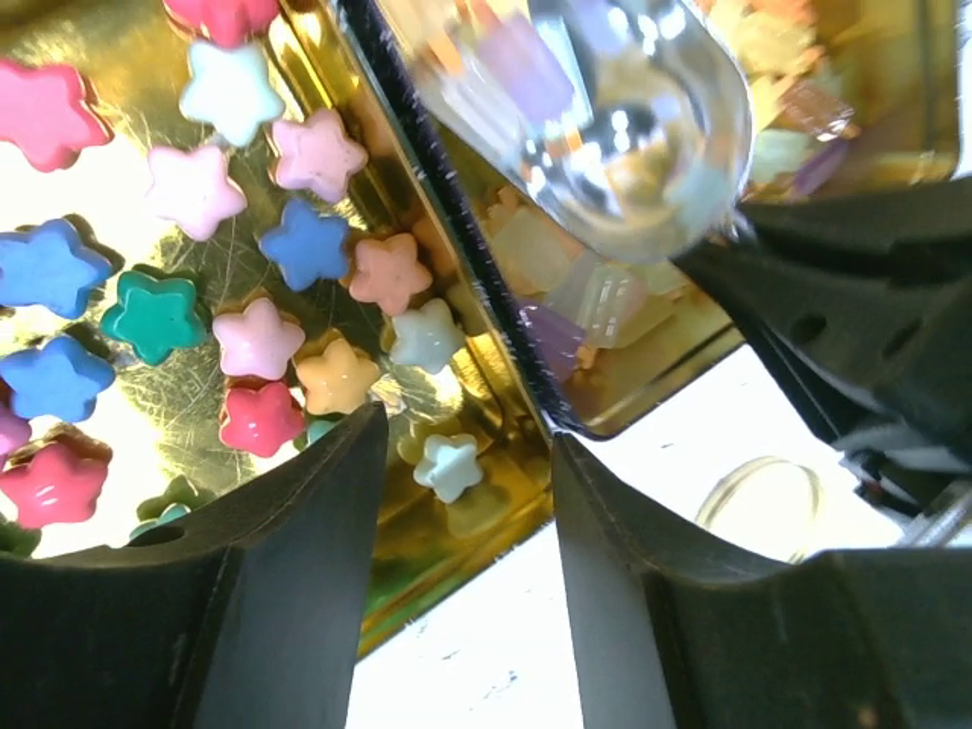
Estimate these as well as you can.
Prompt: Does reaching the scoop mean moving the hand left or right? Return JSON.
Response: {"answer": "right"}

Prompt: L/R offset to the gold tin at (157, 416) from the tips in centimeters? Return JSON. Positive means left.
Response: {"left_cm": 8.9}

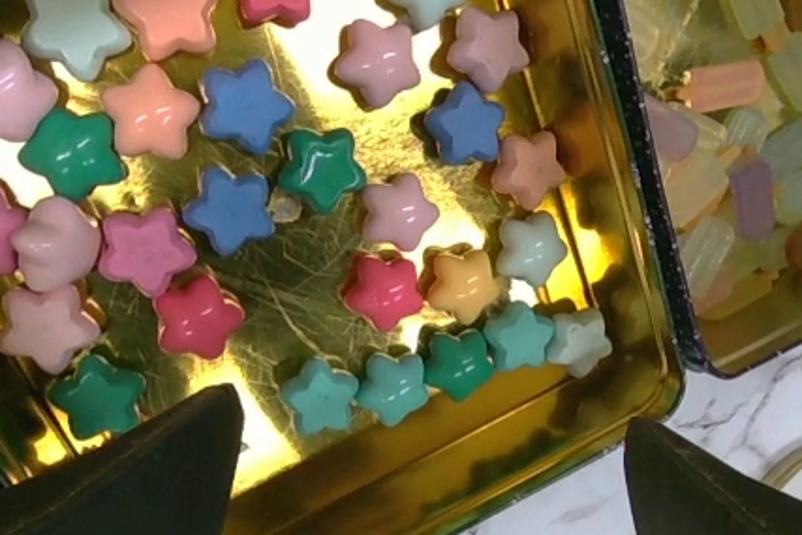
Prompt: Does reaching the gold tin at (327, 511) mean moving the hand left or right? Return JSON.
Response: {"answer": "left"}

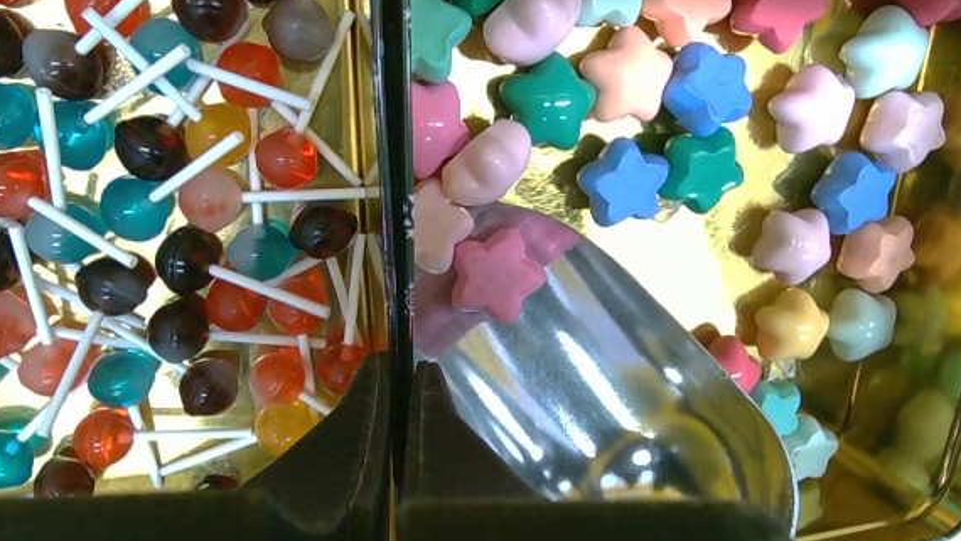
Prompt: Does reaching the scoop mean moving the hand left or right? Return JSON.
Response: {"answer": "right"}

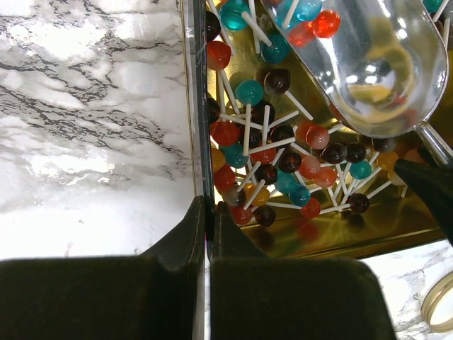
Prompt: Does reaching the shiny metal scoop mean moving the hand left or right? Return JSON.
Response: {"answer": "right"}

